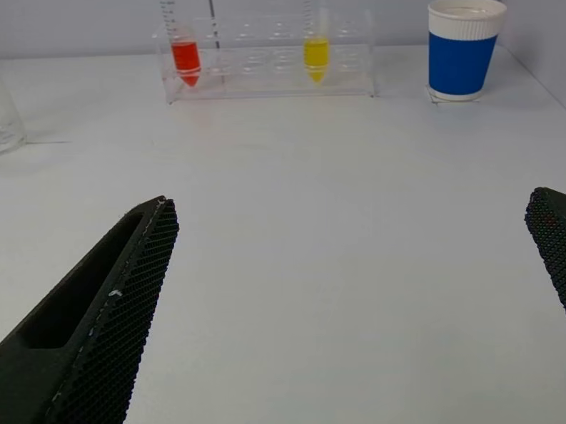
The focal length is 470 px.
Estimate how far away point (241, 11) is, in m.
0.644
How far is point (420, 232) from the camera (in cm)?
33.6
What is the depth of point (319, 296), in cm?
29.1
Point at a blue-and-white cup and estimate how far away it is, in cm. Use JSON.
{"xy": [466, 18], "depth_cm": 44.5}
